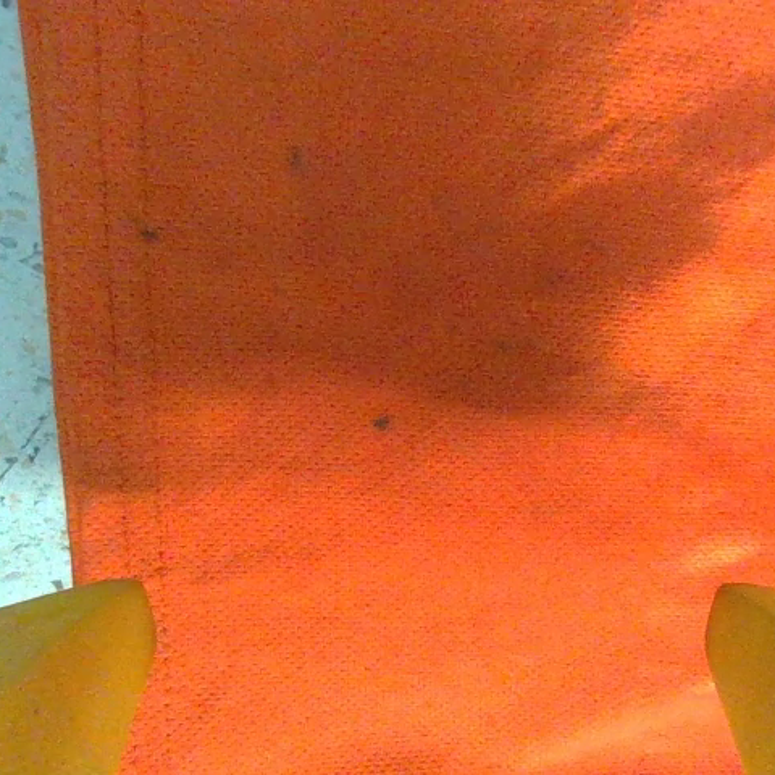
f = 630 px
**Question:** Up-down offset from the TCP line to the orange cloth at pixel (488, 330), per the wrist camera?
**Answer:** Up: 30 mm

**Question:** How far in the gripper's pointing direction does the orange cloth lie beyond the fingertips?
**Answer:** 39 mm

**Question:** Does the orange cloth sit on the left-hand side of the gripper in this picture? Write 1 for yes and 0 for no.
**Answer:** 0

